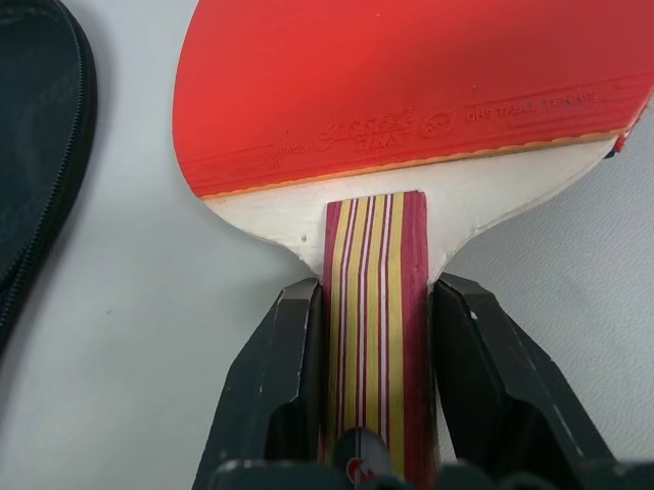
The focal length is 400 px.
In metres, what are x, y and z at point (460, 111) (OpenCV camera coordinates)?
(0.034, -0.033, 0.098)

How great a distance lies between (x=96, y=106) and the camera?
0.527ft

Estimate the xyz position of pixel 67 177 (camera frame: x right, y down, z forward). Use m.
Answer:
(-0.094, -0.025, 0.148)

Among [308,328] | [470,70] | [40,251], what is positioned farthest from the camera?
[40,251]

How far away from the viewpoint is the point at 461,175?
3.76 inches

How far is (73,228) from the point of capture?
0.145 metres

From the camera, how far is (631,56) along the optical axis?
0.281 feet

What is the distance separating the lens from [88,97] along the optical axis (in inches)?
6.22

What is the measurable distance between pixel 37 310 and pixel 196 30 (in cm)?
11.2

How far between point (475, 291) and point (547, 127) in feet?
0.143

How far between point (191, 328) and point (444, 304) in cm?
7.7

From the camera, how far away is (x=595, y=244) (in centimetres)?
10.3

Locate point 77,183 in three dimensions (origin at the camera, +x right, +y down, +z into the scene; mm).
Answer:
(-92, -23, 150)

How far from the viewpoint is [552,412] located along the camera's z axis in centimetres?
5.8

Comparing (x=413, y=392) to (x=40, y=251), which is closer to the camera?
(x=413, y=392)

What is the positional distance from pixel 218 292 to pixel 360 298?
0.186ft

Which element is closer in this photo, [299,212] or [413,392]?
[413,392]

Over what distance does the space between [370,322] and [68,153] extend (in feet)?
0.439

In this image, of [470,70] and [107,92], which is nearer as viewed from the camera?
[470,70]

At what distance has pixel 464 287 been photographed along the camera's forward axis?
8.0 centimetres

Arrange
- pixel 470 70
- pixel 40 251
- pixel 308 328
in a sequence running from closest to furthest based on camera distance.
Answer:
pixel 308 328 < pixel 470 70 < pixel 40 251

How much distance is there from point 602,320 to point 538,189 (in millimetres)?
37

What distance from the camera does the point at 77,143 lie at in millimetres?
151
